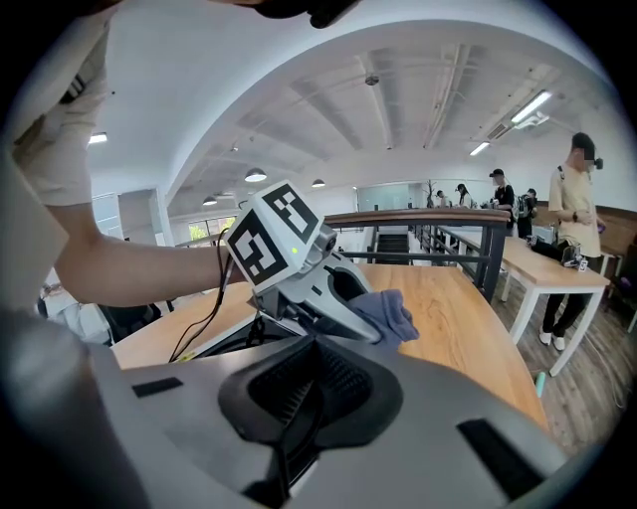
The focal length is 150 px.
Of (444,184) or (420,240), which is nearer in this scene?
(420,240)

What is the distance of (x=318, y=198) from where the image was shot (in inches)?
248.45

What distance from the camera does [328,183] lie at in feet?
19.324

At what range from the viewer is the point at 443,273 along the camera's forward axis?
47.8cm

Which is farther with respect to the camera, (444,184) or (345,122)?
(444,184)

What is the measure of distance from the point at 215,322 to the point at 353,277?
43.7 cm

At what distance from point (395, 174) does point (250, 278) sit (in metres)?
6.370

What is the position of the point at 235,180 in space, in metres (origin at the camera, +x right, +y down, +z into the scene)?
(-3.275, -3.117, 5.021)

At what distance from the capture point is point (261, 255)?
0.114 meters

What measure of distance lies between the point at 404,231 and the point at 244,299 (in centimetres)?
629.8

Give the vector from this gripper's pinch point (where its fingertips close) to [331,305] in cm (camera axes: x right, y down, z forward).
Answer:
(1.9, -0.9, 3.3)

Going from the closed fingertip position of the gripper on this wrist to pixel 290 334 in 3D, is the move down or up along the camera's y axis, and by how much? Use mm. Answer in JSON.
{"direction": "down", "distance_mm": 60}

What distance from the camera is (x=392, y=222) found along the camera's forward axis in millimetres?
669

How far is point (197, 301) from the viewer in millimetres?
515

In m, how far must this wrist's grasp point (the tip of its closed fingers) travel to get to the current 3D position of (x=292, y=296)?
0.032

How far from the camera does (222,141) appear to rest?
2.643 metres

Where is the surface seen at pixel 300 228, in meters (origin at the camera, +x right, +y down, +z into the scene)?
(-0.016, -0.027, 0.124)

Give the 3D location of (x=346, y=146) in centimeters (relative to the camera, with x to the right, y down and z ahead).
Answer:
(96.8, -398.7, 449.1)

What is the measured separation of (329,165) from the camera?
5.483m

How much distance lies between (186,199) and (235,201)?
6.037 ft

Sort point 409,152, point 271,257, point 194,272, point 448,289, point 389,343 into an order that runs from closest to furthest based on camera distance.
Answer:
point 271,257 < point 389,343 < point 194,272 < point 448,289 < point 409,152

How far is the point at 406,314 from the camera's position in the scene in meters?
0.152

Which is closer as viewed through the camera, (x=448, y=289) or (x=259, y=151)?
(x=448, y=289)

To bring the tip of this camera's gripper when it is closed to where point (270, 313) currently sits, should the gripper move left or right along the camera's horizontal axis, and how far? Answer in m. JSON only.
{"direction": "left", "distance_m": 0.044}

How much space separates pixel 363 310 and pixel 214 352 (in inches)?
8.98

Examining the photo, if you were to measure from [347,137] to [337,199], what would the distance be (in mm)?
2522

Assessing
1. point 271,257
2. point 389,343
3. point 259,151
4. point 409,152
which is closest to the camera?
point 271,257
